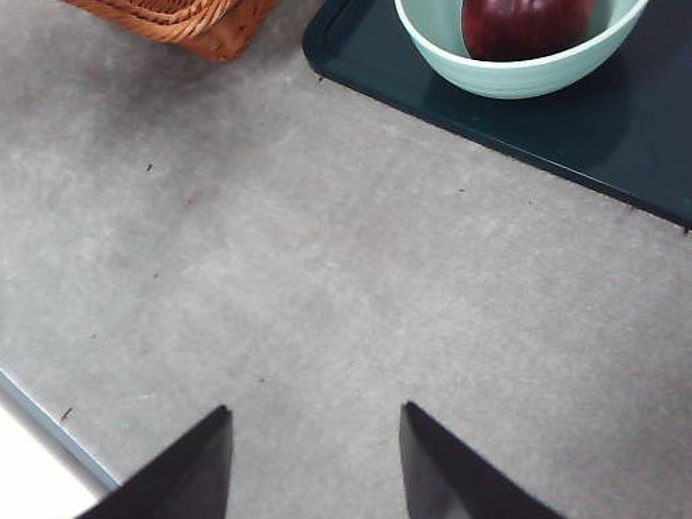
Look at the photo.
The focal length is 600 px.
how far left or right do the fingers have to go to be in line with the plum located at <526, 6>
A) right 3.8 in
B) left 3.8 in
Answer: A) right 3.8 in
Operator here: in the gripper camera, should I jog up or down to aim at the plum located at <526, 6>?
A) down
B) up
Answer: B) up
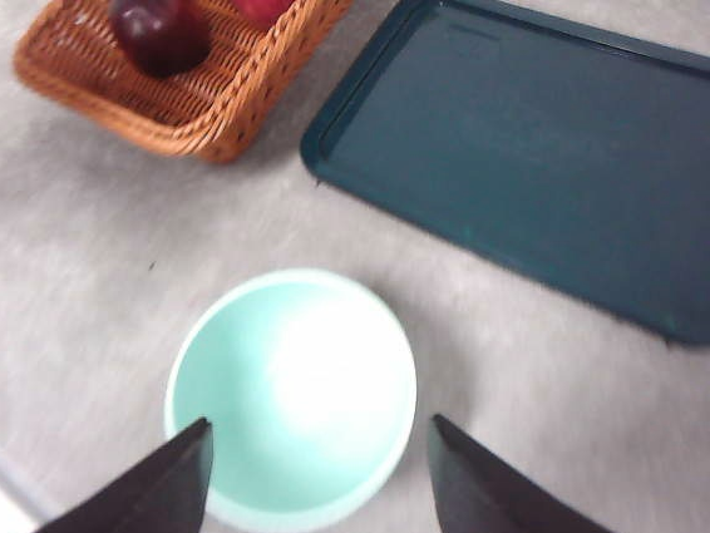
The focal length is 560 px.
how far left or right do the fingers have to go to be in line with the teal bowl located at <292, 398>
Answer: left 0.6 in
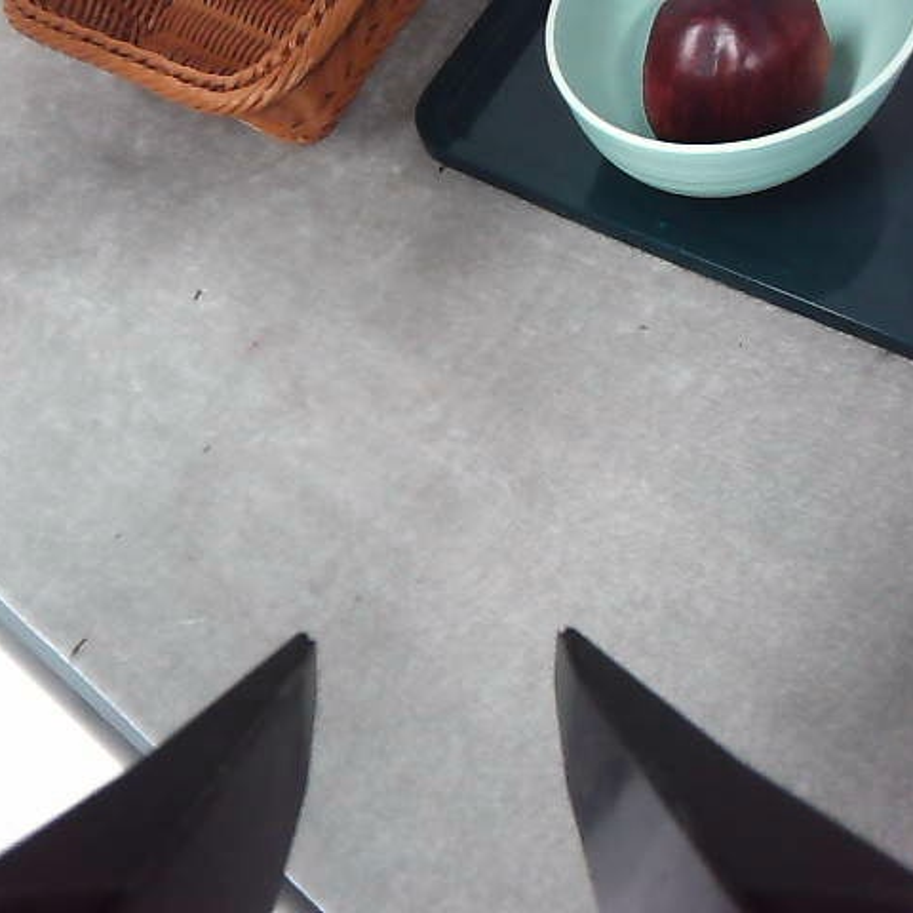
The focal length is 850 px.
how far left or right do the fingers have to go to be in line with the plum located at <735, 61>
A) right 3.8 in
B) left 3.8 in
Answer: A) right 3.8 in
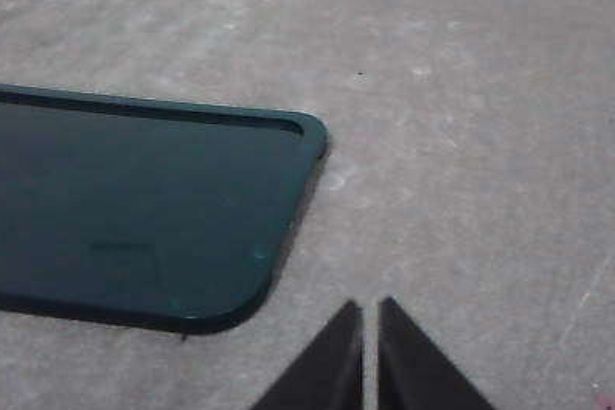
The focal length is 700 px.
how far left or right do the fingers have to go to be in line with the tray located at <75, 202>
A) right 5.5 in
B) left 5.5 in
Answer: B) left 5.5 in
